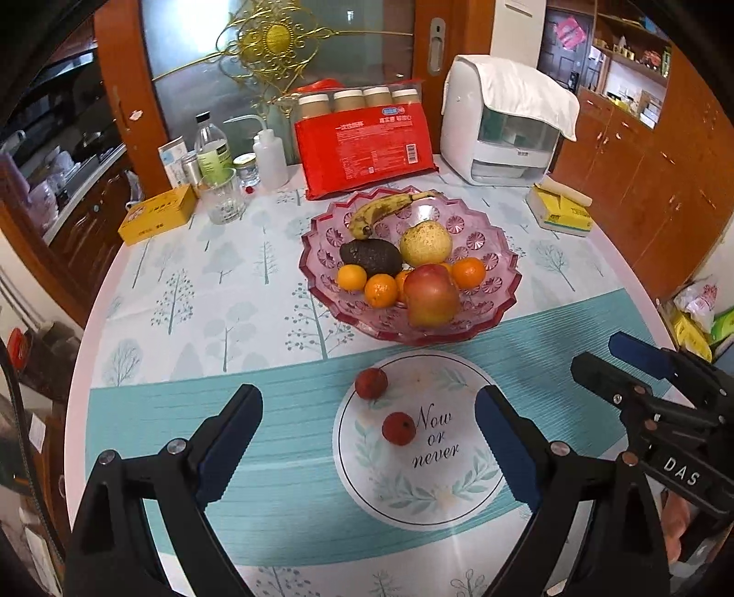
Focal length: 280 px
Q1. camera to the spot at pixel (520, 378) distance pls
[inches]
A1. Roughly 12.0 inches from the viewpoint.

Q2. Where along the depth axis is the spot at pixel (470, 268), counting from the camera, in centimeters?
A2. Its depth is about 32.9 centimeters.

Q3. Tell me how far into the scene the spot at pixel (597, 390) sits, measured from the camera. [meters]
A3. That's 0.107 meters.

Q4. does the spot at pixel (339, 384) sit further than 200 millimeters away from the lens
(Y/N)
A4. Y

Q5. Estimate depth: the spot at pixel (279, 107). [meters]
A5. It's roughly 0.507 meters from the lens.

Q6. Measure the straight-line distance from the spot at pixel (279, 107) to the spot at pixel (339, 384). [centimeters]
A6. I'd say 61.1 centimeters.

